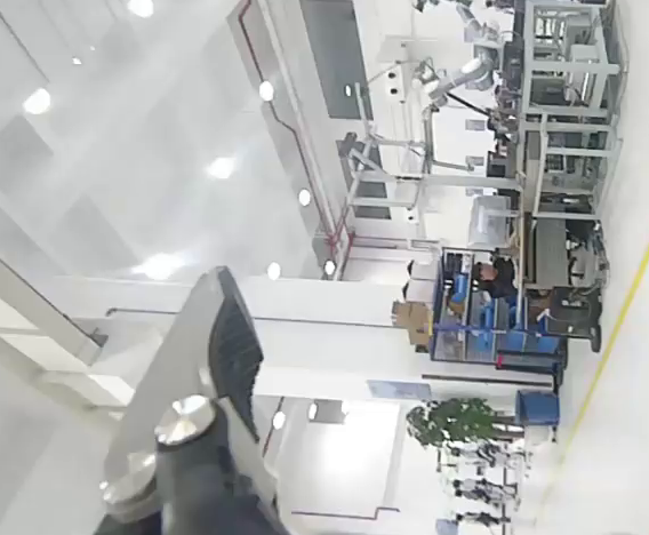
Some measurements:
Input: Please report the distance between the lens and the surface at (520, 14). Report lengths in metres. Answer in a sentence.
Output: From the viewpoint of this photo, the surface at (520, 14) is 4.53 meters away.
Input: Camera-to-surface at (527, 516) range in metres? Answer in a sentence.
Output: The range from the camera to the surface at (527, 516) is 5.90 meters.
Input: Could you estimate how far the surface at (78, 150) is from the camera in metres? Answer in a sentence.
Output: The surface at (78, 150) lies at roughly 4.52 meters from the camera.
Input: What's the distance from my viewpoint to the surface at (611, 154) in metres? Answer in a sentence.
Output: Along the camera's viewing axis, the surface at (611, 154) is 3.80 meters out.
